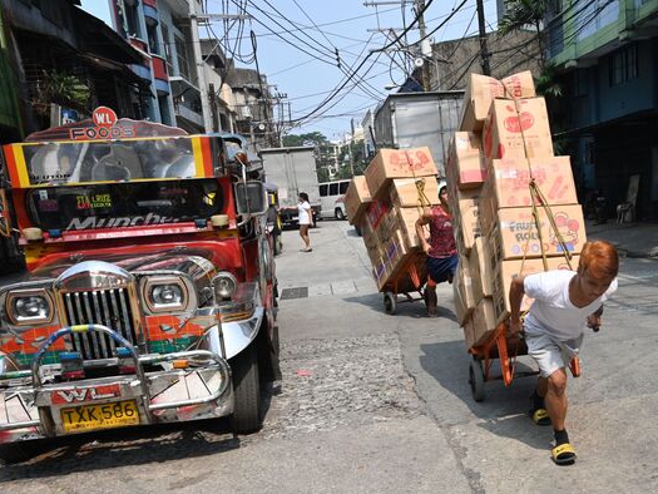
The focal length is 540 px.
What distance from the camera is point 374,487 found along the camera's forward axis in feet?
10.2

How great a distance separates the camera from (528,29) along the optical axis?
2249cm

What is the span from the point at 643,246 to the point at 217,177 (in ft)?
34.6

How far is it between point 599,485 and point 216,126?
25.7 meters

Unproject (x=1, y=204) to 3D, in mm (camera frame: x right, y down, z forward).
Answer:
(-2946, -378, 4733)

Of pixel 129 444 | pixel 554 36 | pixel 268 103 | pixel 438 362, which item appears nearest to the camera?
pixel 129 444

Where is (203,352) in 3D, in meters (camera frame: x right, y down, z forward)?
(-0.80, 0.67, 3.38)

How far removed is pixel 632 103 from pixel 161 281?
653 inches

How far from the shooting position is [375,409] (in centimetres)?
424

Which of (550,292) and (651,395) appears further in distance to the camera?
(651,395)

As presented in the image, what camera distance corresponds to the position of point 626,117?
43.6ft

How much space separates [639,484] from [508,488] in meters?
0.68

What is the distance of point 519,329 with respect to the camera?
11.3ft

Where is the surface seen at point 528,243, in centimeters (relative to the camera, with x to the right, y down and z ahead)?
(133, -2, 363)

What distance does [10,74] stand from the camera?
12434mm

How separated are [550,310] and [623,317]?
12.2 feet

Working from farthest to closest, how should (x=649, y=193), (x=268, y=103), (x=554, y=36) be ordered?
(x=268, y=103) > (x=554, y=36) > (x=649, y=193)

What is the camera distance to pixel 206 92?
1999 centimetres

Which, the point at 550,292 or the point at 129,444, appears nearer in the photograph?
the point at 550,292

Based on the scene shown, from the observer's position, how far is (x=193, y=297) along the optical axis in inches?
143

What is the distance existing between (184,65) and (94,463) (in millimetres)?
31328

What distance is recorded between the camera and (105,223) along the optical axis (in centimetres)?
481

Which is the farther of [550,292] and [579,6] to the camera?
[579,6]
